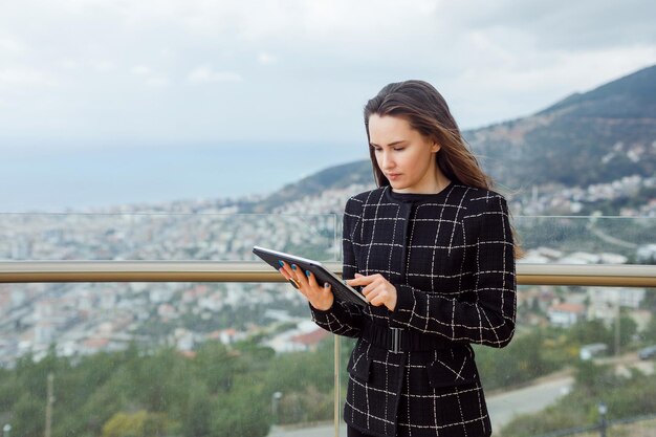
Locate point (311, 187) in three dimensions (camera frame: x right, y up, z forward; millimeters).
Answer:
(-88, 170, 3719)

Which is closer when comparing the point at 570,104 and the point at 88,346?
the point at 88,346

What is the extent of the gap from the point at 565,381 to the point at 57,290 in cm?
180

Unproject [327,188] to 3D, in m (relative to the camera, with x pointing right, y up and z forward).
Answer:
(0.00, 0.16, 3.61)

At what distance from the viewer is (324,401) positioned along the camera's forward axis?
2412mm

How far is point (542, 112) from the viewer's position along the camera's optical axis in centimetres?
441

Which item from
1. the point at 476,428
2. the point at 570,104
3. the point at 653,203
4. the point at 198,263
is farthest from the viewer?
the point at 570,104

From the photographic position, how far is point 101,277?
225 cm

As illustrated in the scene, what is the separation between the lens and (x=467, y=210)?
1.37 metres

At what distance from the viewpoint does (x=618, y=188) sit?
11.9ft

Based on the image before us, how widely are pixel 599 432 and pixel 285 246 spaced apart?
1293mm

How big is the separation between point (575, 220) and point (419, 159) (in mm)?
1145

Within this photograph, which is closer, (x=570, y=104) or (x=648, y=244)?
(x=648, y=244)

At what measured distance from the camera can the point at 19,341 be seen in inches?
93.6

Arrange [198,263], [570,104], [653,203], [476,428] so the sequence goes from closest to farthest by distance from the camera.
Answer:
[476,428] → [198,263] → [653,203] → [570,104]

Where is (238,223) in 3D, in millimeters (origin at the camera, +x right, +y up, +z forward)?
(-311, -18, 2391)

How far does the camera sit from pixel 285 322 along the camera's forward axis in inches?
95.8

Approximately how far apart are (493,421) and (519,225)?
27.8 inches

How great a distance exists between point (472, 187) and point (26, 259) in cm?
158

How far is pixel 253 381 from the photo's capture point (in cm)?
243

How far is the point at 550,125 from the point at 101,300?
9.85ft

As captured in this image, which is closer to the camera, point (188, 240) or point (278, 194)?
point (188, 240)

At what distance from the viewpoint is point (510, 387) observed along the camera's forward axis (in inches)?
96.0
